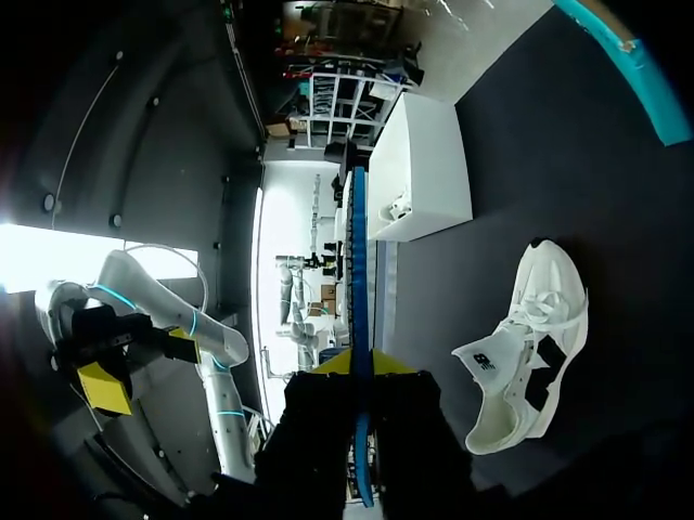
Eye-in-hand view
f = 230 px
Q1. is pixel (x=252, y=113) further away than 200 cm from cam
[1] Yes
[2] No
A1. [1]

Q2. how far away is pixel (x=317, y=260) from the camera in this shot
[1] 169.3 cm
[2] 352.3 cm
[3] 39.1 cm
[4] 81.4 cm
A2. [1]

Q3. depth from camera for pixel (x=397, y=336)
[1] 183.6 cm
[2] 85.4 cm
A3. [2]

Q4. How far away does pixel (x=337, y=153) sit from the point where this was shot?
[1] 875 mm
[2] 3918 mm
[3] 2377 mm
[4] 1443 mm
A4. [2]

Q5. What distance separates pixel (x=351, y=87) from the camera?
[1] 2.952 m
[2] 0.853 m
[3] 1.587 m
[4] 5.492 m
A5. [1]

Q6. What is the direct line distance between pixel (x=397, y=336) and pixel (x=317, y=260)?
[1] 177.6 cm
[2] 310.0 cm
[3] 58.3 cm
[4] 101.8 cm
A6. [4]

